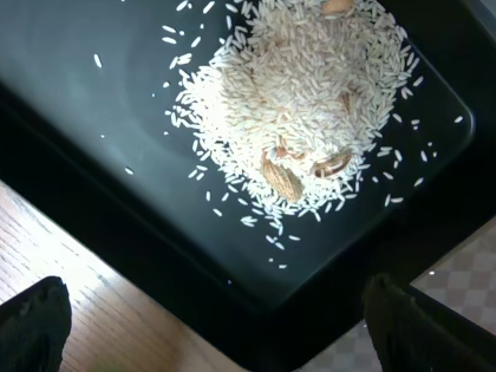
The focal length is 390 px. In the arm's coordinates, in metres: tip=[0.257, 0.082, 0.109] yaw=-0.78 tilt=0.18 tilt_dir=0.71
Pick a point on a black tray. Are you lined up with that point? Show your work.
Black tray: pixel (267, 322)
Where the gripper would land: (209, 164)
Gap right in the picture: about 0.036 m
Gap up in the picture: about -0.100 m
Picture right, in the arm's axes = (cos(yaw), sin(yaw)) = (cos(-0.78), sin(-0.78)) = (0.711, -0.703)
Picture up, in the arm's axes = (-sin(yaw), cos(yaw)) = (0.703, 0.711)
Move = gap right * picture right + gap up * picture up = 0.036 * (0.711, -0.703) + (-0.100) * (0.703, 0.711) = (-0.045, -0.096) m
New position = tip + move = (0.257, 0.082) + (-0.045, -0.096) = (0.212, -0.014) m
Distance to move = sqrt((-0.045)^2 + (-0.096)^2) = 0.106 m
Lined up (within 0.02 m)? 0.106 >= 0.02, so no
